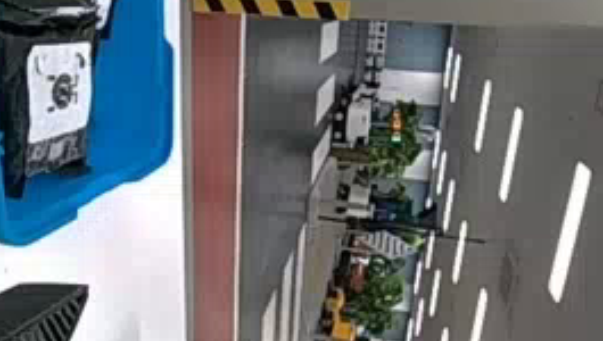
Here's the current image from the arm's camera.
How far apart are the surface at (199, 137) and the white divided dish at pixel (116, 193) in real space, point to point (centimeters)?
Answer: Can't see any white divided dish.
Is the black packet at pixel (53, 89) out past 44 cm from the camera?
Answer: No.
